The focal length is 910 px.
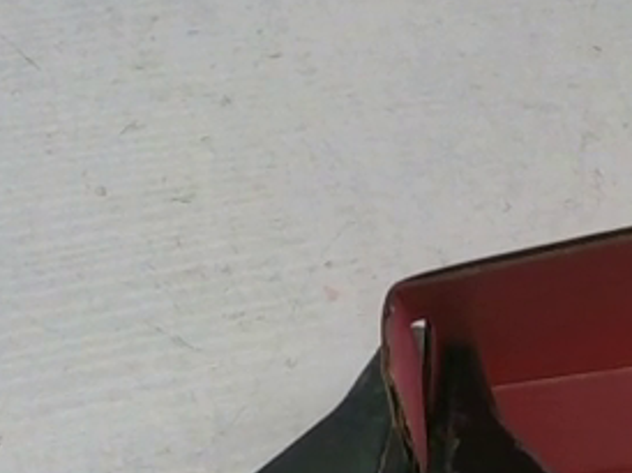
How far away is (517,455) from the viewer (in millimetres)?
92

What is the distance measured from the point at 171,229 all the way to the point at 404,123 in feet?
0.216

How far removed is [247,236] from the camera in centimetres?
22.2

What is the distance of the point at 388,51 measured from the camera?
252mm

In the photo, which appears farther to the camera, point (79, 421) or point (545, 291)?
point (79, 421)

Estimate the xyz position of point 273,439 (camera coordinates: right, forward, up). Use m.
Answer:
(-0.009, 0.198, -0.044)

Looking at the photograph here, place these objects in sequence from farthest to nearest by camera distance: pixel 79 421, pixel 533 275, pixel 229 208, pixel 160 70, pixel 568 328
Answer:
pixel 160 70, pixel 229 208, pixel 79 421, pixel 568 328, pixel 533 275

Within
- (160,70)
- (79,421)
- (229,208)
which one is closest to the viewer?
(79,421)

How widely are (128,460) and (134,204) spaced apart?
6.3 centimetres

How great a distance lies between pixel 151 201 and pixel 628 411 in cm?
12.2

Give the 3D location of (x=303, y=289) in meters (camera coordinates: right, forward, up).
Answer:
(-0.002, 0.216, -0.012)

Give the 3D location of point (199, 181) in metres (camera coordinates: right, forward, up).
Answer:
(-0.028, 0.230, 0.014)

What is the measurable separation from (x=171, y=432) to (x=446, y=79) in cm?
11.8

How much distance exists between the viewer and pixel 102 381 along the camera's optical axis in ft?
0.671

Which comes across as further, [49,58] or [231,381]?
[49,58]

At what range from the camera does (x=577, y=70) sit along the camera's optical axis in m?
0.250

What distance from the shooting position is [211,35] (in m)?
0.254

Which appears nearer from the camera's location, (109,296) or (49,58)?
(109,296)

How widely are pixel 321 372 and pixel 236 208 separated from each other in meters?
0.047

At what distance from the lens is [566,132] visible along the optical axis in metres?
0.239

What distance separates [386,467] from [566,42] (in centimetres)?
19.5

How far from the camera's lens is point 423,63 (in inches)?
9.87

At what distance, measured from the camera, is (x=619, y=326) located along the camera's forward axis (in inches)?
5.88
